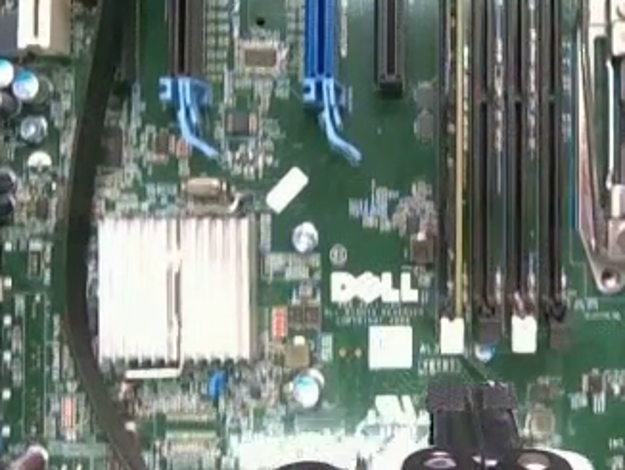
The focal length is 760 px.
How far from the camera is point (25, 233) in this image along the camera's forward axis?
243mm

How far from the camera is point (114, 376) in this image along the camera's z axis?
24.1cm

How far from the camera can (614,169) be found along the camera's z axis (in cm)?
21.7

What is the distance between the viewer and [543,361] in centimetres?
22.6

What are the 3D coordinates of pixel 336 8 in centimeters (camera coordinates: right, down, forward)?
(0.7, -6.8, 22.5)

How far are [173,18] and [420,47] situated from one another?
74 millimetres

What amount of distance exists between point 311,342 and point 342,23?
0.097 meters

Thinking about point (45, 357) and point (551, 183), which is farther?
point (45, 357)

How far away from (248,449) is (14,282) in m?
0.087

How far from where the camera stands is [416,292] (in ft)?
0.752

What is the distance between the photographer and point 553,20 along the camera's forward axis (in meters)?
0.217

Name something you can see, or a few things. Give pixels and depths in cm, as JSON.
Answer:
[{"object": "finned heatsink", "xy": [177, 288], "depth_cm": 23.1}]

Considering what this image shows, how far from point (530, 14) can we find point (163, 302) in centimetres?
13.9

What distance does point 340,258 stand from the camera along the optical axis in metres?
0.231

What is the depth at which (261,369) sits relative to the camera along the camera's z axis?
0.236 meters

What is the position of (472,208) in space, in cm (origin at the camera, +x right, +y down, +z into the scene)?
(4.8, -0.8, 22.4)
